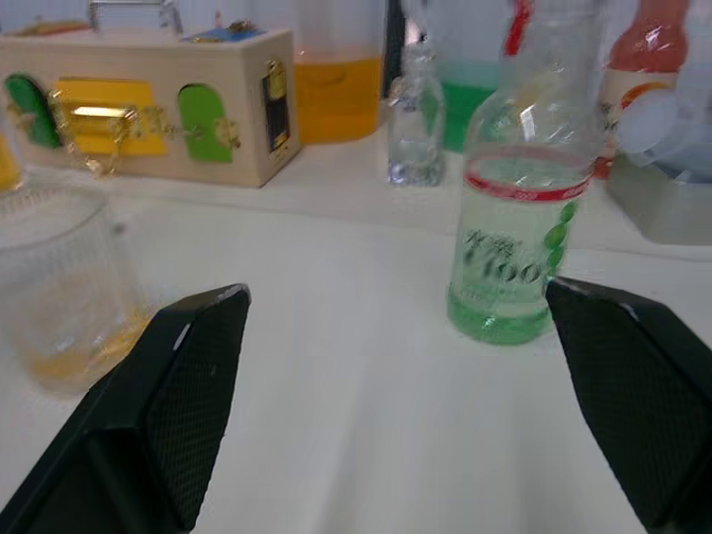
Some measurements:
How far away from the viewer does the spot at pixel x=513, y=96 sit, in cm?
About 20.0 centimeters from the camera.
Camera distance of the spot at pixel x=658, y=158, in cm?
About 34.1 centimeters.
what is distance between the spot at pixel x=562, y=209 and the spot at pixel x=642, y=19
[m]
They're about 0.298 meters apart.
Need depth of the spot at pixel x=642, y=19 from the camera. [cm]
It's roughly 38.2 centimeters from the lens.
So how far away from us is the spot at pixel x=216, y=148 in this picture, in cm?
Depth: 42.6 centimeters.
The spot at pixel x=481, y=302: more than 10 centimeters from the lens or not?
Yes
